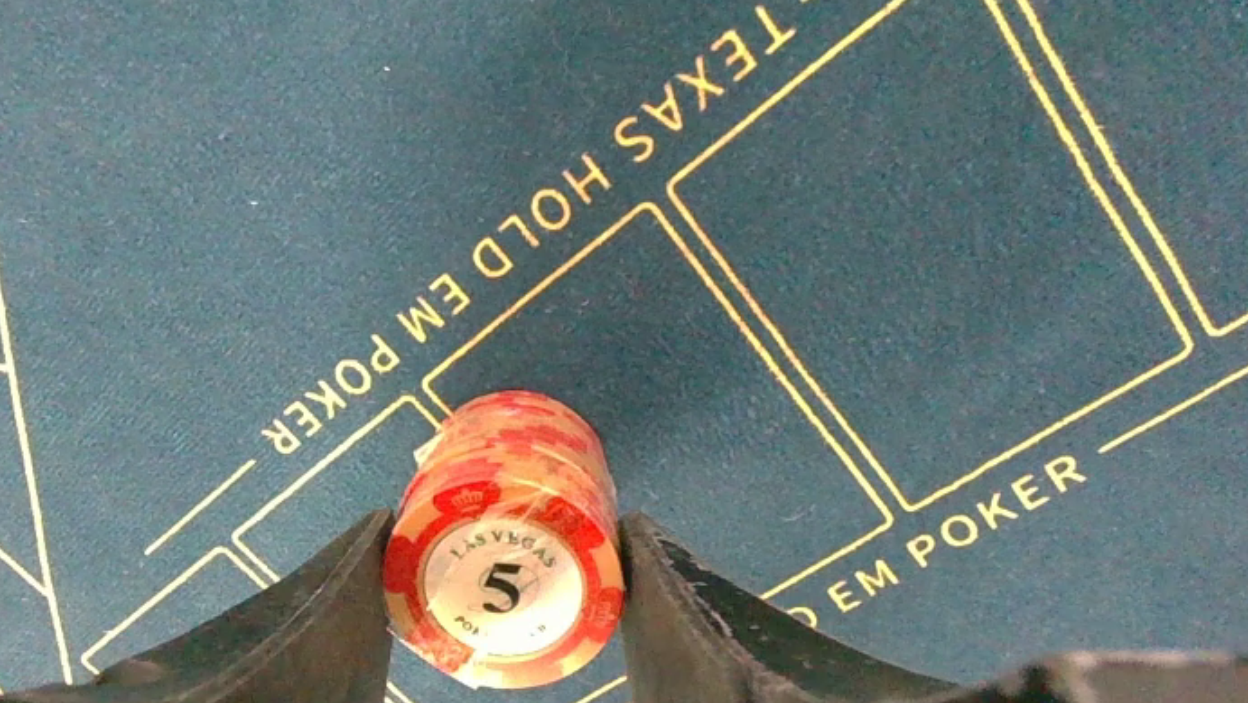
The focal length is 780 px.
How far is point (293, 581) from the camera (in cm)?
10.6
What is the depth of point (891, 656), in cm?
18.3
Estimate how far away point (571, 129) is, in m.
0.143
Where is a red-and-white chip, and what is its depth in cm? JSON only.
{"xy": [504, 577], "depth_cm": 12.5}
